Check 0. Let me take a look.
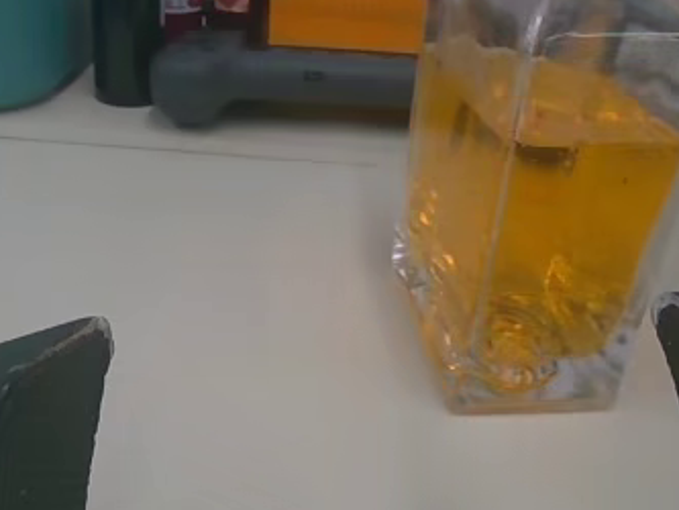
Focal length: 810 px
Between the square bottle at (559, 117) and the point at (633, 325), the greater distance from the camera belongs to the point at (633, 325).
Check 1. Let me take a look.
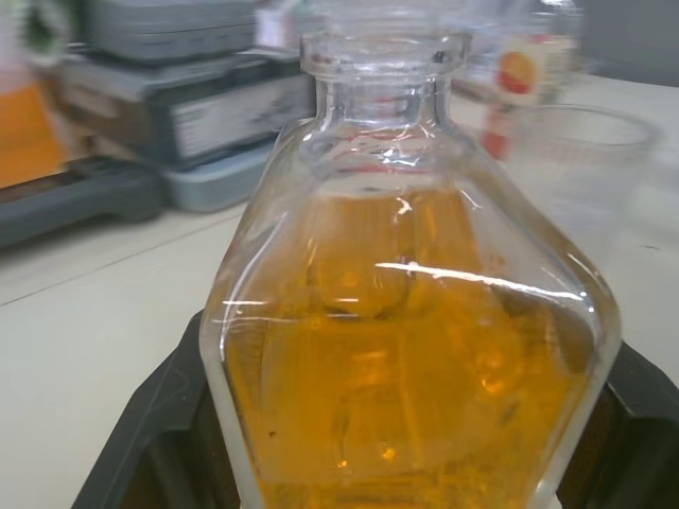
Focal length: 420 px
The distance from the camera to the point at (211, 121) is 12 in.
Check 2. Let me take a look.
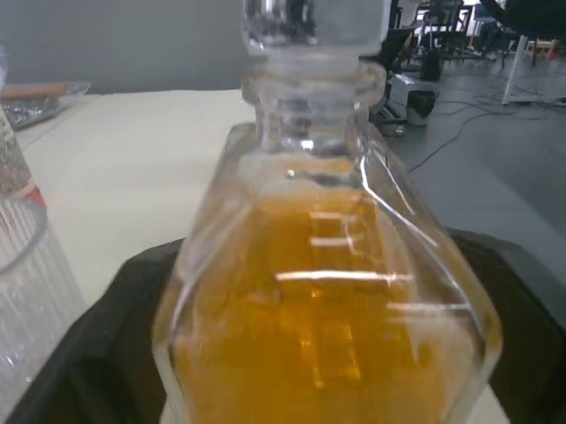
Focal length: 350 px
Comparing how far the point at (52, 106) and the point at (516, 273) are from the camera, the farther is the point at (52, 106).
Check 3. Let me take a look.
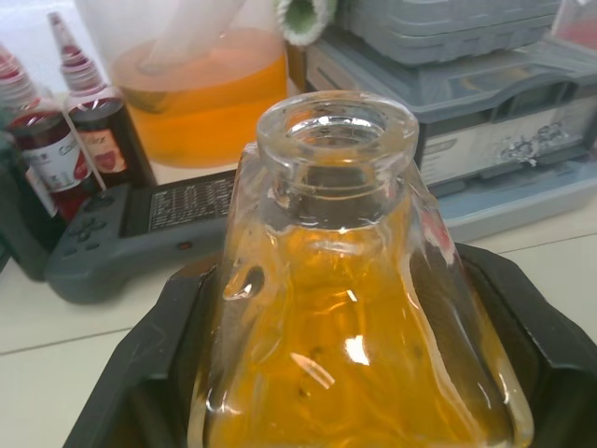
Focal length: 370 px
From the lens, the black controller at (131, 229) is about 9 in away.
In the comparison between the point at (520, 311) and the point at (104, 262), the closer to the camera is the point at (520, 311).
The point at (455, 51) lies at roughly 9 in from the camera.
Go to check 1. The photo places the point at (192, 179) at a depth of 12 in.
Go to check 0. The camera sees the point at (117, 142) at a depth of 16 in.
